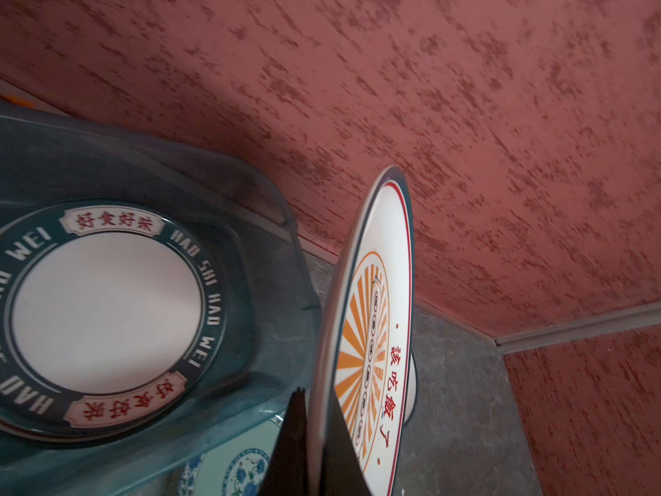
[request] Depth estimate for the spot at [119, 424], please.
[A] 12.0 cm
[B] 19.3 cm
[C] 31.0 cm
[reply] [B]
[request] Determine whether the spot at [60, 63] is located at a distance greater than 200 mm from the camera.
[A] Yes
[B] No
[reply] [A]
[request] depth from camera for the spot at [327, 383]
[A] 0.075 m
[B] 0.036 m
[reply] [A]
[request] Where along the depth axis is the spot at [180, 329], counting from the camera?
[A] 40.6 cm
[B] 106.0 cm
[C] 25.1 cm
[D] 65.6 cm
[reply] [C]
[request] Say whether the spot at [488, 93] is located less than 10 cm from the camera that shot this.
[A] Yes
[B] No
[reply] [B]
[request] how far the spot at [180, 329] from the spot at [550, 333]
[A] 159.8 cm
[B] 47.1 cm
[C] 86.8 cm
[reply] [C]
